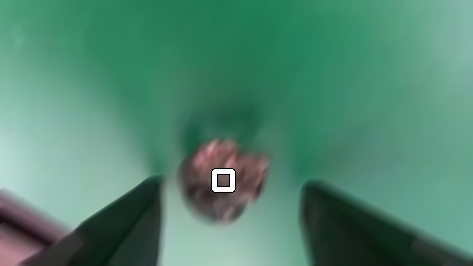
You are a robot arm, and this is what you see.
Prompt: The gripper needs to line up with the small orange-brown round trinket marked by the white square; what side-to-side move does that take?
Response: Left 0.004 m.

